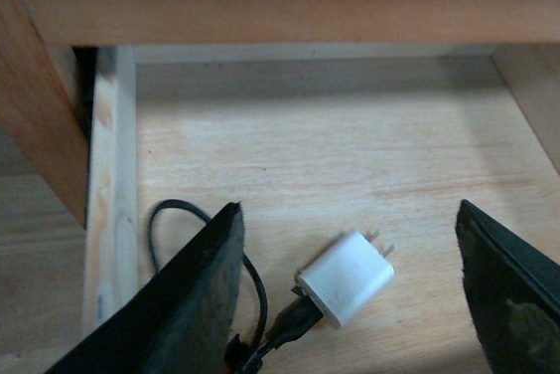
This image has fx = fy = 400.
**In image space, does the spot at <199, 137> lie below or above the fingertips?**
The spot at <199, 137> appears above the fingertips in the picture.

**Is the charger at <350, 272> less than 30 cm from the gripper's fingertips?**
yes

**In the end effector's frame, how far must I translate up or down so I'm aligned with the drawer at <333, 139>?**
Go 3.5 in down.

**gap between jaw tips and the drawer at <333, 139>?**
Close to 8.6 in.

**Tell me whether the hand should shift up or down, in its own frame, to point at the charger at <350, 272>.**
Shift down.

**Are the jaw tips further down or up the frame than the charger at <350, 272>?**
In the frame, the jaw tips appear further up.

